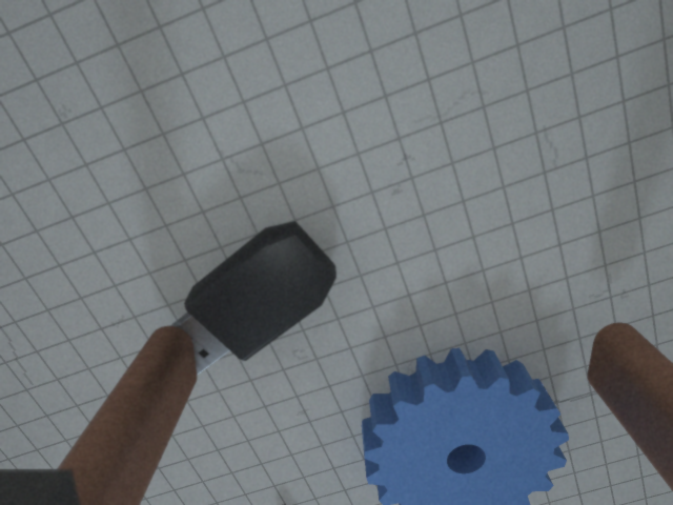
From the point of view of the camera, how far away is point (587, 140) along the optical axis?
0.102m

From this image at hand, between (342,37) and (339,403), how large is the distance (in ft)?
0.278

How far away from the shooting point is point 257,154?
0.102 meters

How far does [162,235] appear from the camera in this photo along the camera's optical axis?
0.356ft

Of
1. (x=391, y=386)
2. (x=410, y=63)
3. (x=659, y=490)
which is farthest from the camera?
(x=659, y=490)

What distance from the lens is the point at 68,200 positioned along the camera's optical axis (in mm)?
105

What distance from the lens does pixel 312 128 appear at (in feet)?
0.329

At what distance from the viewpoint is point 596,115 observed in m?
0.100

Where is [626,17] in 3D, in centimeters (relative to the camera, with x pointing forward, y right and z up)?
(9.3, 5.3, 4.3)

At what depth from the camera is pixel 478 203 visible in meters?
0.107

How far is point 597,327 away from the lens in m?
0.120

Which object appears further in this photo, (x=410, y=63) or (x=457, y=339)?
(x=457, y=339)

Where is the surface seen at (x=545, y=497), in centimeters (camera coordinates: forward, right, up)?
(14.3, 5.9, -6.9)

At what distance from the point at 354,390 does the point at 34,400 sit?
0.079 meters

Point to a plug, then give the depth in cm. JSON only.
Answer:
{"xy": [257, 295], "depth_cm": 10.4}

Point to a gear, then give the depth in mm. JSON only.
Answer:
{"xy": [459, 418], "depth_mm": 117}

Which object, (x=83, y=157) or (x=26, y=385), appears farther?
(x=26, y=385)

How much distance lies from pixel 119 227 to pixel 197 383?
0.043 meters

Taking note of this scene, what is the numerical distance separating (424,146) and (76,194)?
0.072 m
